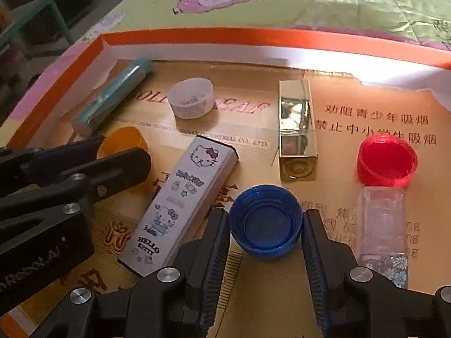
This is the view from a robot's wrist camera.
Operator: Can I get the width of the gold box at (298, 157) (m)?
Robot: Just about 0.017 m.
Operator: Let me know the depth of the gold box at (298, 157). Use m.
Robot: Close to 0.135 m.
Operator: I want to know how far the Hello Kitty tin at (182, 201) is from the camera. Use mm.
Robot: I'd say 134 mm.
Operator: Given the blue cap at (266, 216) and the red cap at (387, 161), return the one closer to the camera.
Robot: The blue cap is the nearer one.
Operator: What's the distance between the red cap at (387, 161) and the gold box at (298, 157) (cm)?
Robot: Straight line: 4.8 cm.
